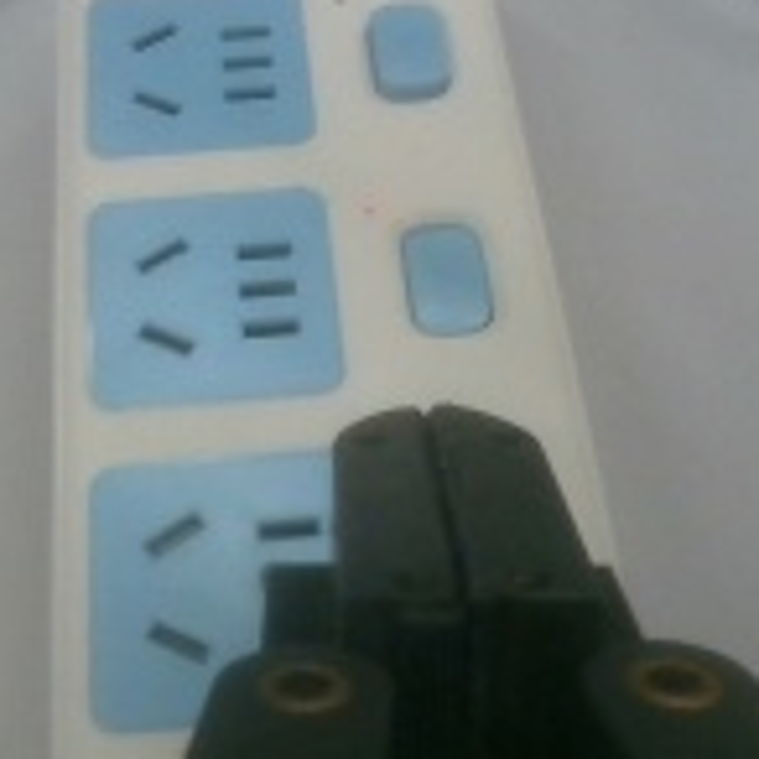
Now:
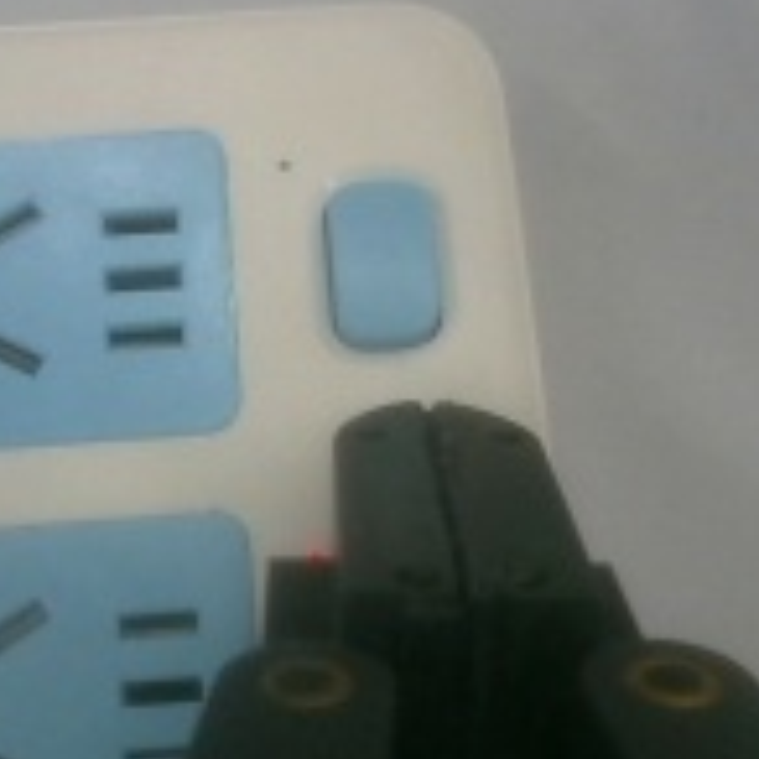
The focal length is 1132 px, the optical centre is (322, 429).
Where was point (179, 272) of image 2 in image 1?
[270, 59]
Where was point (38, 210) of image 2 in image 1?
[178, 29]
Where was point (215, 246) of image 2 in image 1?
[294, 45]
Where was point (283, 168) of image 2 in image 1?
[339, 3]
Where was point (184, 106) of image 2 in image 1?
out of view
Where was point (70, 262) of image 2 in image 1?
[198, 53]
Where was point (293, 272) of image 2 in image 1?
[348, 58]
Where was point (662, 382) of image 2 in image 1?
[608, 185]
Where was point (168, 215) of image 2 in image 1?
[263, 29]
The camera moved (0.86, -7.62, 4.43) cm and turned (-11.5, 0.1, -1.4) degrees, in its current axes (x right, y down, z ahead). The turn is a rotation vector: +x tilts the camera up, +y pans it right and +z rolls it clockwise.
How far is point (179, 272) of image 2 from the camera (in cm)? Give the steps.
Match in image 1: (270, 59)
Lens distortion: small
Without the rotation = (270, 59) rotated by (11.5, -0.1, 1.4) degrees = (276, -215)
Shift in y = -215 - 272 = -487 px
Pixels from centre = -215 - 429 = -644 px
Depth = (focal length · move down - pixels from centre · move ahead) / shift = (1132 · (-7.62) - (-644) · 4.43) / (-487) = (-8625.84 - (-2852.92)) / (-487) = -5772.92 / (-487) = 11.9 cm
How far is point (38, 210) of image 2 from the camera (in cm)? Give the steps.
Match in image 1: (178, 29)
Lens distortion: small
Without the rotation = (178, 29) rotated by (11.5, -0.1, 1.4) degrees = (175, -254)
Shift in y = -254 - 210 = -464 px
Pixels from centre = -254 - 429 = -683 px
Depth = (focal length · move down - pixels from centre · move ahead) / shift = (1132 · (-7.62) - (-683) · 4.43) / (-464) = (-8625.84 - (-3025.69)) / (-464) = -5600.15 / (-464) = 12.1 cm
